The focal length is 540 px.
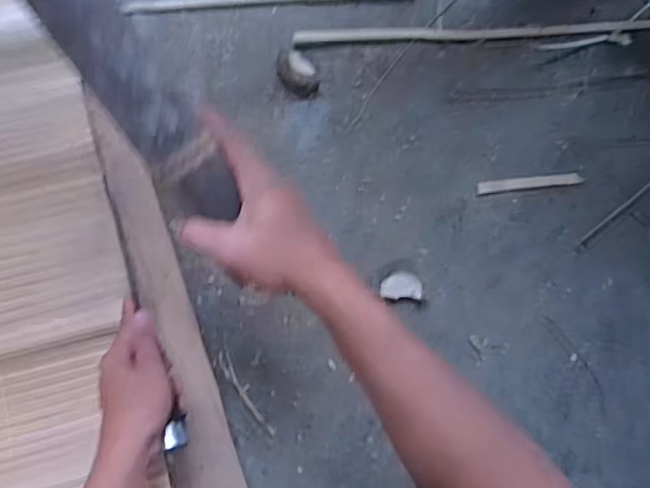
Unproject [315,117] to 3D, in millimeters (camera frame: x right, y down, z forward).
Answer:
(-17, -169, 739)

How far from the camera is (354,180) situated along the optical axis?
731 mm

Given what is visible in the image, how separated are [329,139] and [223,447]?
41.4cm

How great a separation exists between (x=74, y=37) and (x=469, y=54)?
588 millimetres

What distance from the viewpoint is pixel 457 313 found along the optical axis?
28.47 inches

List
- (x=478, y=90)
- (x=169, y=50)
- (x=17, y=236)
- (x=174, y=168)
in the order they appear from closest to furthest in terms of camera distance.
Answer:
(x=174, y=168)
(x=17, y=236)
(x=169, y=50)
(x=478, y=90)

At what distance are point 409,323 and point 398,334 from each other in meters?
0.340

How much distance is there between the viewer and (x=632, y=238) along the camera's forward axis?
0.810 m

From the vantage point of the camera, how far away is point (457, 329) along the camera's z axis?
72.1cm

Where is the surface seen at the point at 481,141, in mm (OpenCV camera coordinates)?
(205, -137, 782)

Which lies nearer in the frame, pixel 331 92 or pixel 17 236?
pixel 17 236

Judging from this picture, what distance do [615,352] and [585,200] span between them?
20.5 centimetres

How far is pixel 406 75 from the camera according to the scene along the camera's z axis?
0.774 m

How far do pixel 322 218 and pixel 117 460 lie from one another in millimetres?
402

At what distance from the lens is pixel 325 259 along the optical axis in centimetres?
39.9

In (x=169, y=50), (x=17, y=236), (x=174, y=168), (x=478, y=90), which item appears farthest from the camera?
(x=478, y=90)

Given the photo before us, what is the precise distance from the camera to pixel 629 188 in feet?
2.715

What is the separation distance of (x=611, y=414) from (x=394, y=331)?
0.510 meters

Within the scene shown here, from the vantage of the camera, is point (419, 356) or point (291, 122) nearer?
point (419, 356)

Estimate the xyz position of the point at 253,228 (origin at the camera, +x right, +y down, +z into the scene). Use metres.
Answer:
(-0.054, -0.011, 0.392)

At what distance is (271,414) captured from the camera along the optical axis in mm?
662

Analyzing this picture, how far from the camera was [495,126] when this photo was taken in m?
0.791
